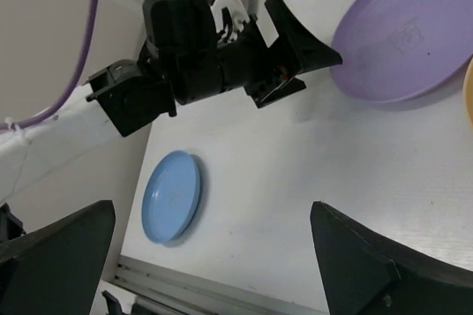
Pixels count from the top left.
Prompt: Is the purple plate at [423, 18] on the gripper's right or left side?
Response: Right

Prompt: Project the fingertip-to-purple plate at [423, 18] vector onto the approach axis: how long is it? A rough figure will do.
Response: 13 in

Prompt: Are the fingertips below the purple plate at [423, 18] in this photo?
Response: Yes

